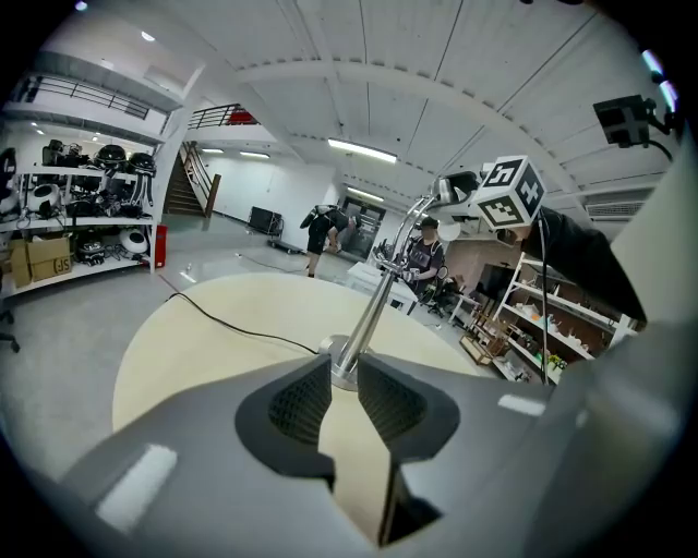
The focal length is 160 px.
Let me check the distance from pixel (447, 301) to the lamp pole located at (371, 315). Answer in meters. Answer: They're about 4.662 m apart.
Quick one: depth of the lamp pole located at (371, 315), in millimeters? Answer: Its depth is about 314 mm.
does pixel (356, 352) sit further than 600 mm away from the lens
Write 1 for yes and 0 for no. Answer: 0
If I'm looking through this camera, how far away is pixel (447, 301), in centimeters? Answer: Close to 401.9 cm.
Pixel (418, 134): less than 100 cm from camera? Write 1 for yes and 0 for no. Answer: 0
